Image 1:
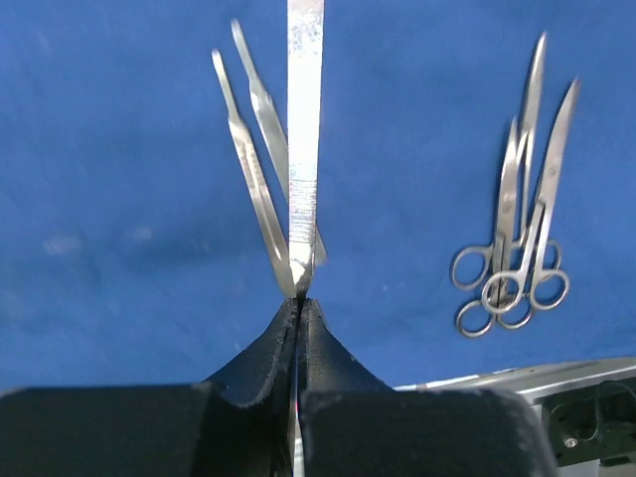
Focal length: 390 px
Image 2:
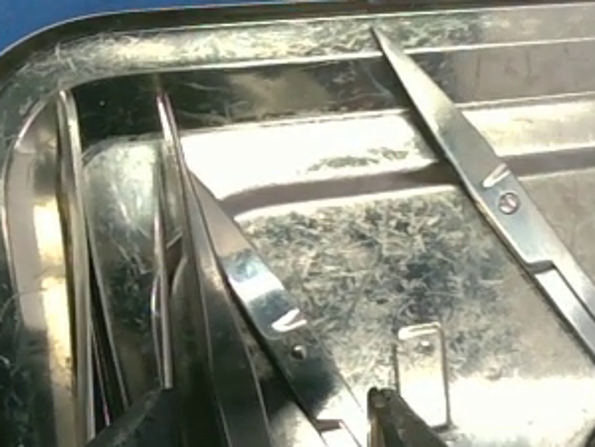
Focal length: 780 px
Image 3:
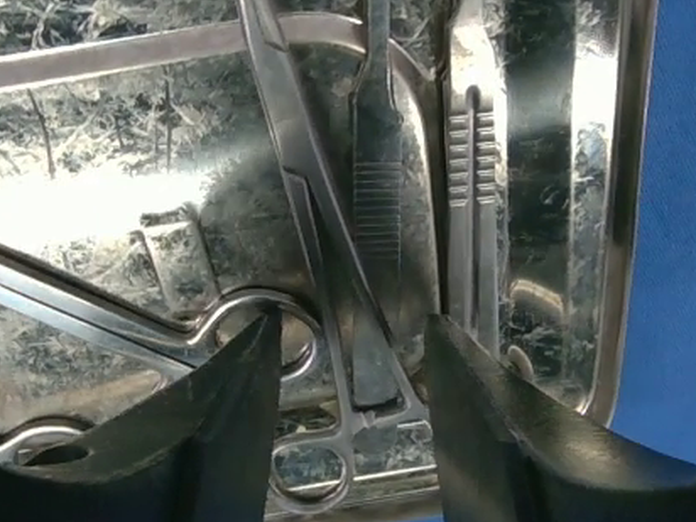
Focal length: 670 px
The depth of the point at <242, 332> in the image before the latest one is 16.0 cm.
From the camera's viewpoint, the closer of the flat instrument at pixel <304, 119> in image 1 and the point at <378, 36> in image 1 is the flat instrument at pixel <304, 119> in image 1.
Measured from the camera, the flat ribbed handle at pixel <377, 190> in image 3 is 13.6 cm away.
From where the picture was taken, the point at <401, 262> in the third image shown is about 14.6 cm away.
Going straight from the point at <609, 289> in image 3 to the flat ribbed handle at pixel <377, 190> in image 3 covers 6.1 cm.
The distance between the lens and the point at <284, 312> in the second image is 16.2 cm.
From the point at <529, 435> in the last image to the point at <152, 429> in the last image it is 4.6 cm.
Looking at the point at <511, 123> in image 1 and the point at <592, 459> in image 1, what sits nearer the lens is the point at <511, 123> in image 1.
